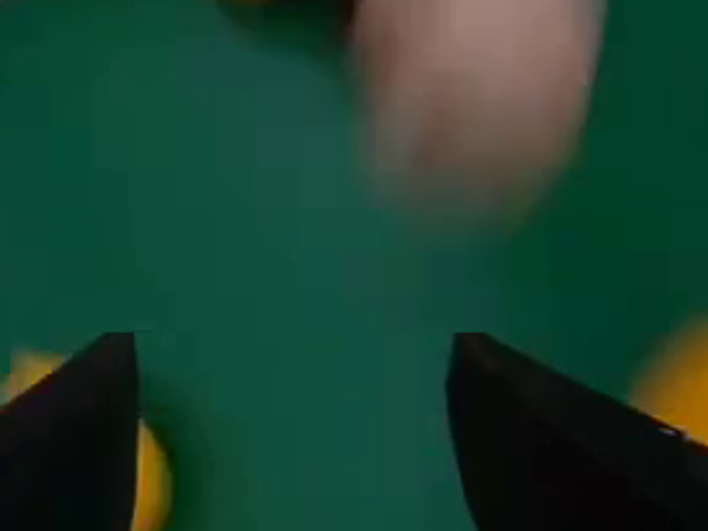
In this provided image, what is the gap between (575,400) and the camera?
0.292 feet

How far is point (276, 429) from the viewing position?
28.2 centimetres

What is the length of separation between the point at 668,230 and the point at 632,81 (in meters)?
0.050

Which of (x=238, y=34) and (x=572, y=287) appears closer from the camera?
(x=572, y=287)

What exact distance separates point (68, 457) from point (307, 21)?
0.894ft

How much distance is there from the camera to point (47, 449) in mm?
69

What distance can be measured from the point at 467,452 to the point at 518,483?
1.4cm

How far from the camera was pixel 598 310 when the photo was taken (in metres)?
0.261

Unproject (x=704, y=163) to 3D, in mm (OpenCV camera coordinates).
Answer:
(101, -30, 263)

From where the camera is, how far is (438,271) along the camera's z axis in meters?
0.279

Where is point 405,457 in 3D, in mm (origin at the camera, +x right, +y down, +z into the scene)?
(15, 59, 267)

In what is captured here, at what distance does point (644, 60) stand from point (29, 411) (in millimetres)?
246

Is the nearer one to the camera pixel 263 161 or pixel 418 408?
pixel 418 408

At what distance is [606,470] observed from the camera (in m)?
0.075

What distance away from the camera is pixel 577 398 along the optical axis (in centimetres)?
9.0

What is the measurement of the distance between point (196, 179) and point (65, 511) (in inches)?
10.10

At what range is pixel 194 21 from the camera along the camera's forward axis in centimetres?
33.7

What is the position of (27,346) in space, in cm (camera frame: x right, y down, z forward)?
(-13.1, 3.3, 32.2)

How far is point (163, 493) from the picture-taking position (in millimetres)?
275

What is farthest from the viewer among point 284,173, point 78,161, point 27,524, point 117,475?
point 78,161

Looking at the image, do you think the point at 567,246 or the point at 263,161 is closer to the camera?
the point at 567,246

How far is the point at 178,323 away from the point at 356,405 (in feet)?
0.243

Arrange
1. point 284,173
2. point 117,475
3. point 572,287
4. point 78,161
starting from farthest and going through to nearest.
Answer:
point 78,161 → point 284,173 → point 572,287 → point 117,475
